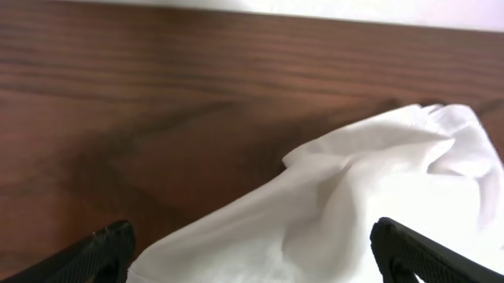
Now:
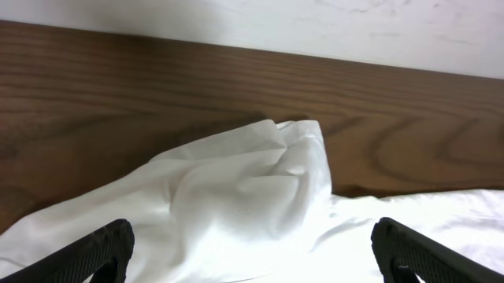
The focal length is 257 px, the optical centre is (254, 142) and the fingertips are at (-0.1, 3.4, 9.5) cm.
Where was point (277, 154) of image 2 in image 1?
[443, 147]
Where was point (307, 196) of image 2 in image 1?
[498, 205]
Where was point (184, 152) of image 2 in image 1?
[322, 146]
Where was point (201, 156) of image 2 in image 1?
[341, 150]
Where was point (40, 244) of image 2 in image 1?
[178, 259]
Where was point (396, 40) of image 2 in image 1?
out of view
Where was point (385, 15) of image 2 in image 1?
out of view
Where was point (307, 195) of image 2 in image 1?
[498, 203]
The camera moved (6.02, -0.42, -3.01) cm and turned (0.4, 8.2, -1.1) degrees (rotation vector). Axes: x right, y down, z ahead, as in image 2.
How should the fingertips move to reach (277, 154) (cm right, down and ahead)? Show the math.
In image 1: (443, 147)
Lens distortion: small
Corrected for the turn = (443, 147) rotated by (-0.4, -8.2, 1.1) degrees = (391, 151)
Parallax in x = 391 - 277 = 114 px
Pixels from centre = 391 - 254 = 137 px
Depth = (focal length * move right - pixels from centre * move ahead) / parallax = (257 * 6.02 - 137 * (-3.01)) / 114 = (1547.14 - (-412.37)) / 114 = 1959.51 / 114 = 17.2 cm
Right of the camera = (x - centre x) * depth / focal length = (277 - 254) * 17.2 / 257 = 1.5 cm
Down from the camera = (y - centre y) * depth / focal length = (154 - 142) * 17.2 / 257 = 0.8 cm
From the fingertips = (right, down, depth) - fingertips = (1.5, 0.8, 17.2) - (-0.1, 3.4, 9.5) = (1.6, -2.6, 7.7) cm
Is that point where the fingertips would close? no
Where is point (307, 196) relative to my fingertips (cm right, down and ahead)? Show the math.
In image 1: (498, 205)
Lens distortion: small
Corrected for the turn = (498, 205) rotated by (-0.4, -8.2, 1.1) degrees = (435, 204)
Parallax in x = 435 - 307 = 128 px
Pixels from centre = 435 - 254 = 181 px
Depth = (focal length * move right - pixels from centre * move ahead) / parallax = (257 * 6.02 - 181 * (-3.01)) / 128 = (1547.14 - (-544.81)) / 128 = 2091.95 / 128 = 16.3 cm
Right of the camera = (x - centre x) * depth / focal length = (307 - 254) * 16.3 / 257 = 3.4 cm
Down from the camera = (y - centre y) * depth / focal length = (196 - 142) * 16.3 / 257 = 3.4 cm
From the fingertips = (right, down, depth) - fingertips = (3.4, 3.4, 16.3) - (-0.1, 3.4, 9.5) = (3.5, 0.0, 6.8) cm
Is that point where the fingertips would close? no
